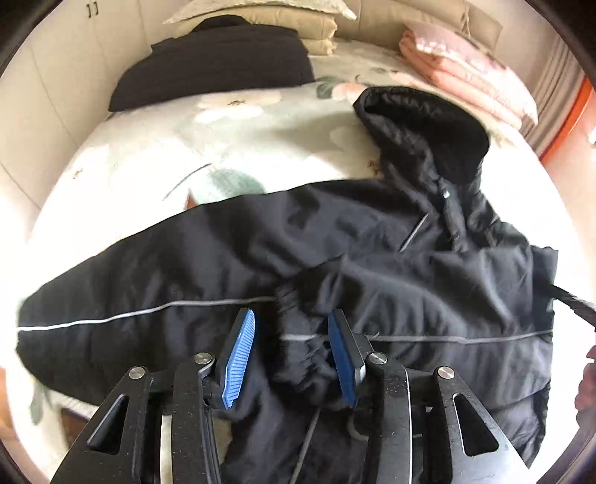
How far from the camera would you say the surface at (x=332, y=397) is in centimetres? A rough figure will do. 15
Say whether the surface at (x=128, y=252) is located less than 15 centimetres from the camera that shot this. Nope
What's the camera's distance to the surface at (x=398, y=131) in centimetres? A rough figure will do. 30
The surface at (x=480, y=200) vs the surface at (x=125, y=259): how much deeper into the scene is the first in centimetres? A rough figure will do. 5
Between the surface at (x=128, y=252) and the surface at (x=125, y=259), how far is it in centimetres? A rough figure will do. 1
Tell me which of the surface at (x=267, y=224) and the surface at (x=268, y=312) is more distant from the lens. surface at (x=267, y=224)
